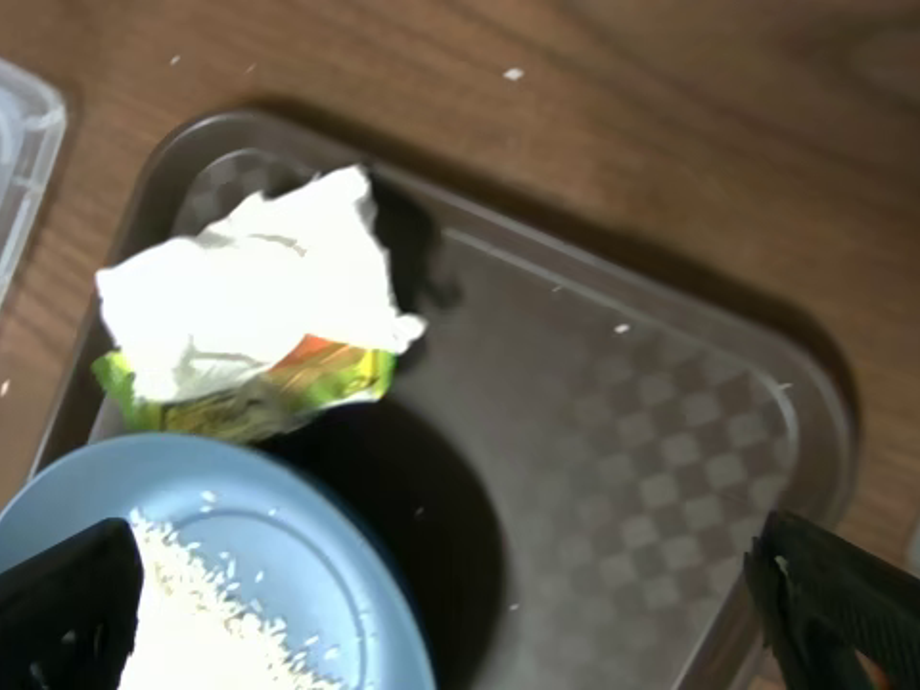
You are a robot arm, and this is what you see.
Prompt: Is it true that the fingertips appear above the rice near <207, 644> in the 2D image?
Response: yes

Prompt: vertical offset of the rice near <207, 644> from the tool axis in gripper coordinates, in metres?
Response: down by 0.162

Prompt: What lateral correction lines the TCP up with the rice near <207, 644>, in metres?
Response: left by 0.100

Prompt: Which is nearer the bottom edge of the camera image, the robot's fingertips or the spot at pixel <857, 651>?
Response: the spot at pixel <857, 651>

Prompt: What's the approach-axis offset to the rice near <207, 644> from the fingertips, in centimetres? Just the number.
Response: 11.9

